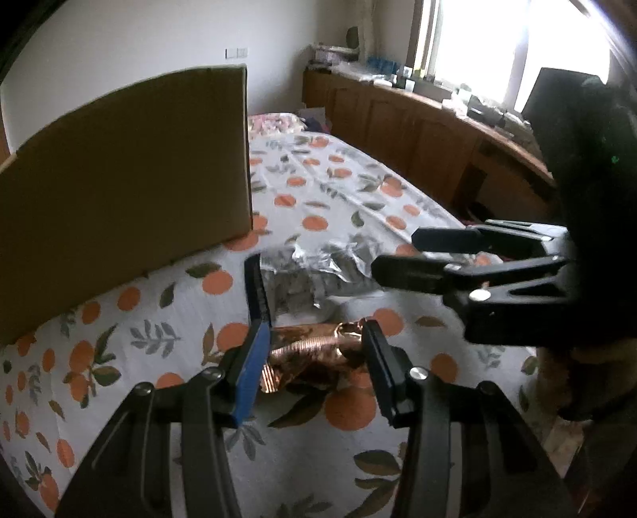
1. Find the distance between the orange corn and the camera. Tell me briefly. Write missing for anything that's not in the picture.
missing
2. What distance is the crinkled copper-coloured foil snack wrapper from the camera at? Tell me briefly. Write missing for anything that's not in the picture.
It's 11.3 centimetres away.
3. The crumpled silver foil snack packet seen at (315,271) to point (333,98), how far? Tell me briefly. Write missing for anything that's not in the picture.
Straight line: 188.7 centimetres.
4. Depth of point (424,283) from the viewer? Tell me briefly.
Estimated at 11.2 centimetres.
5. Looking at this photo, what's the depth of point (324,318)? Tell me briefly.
13.7 centimetres from the camera.
